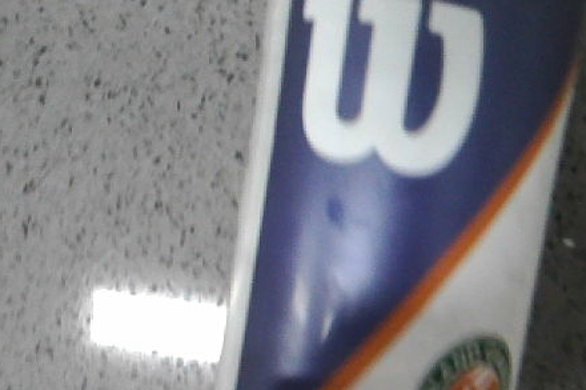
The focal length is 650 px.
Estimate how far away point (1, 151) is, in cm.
20.8
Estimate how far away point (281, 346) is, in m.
0.124
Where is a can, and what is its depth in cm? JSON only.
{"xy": [418, 84], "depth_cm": 11.8}
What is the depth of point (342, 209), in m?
0.120
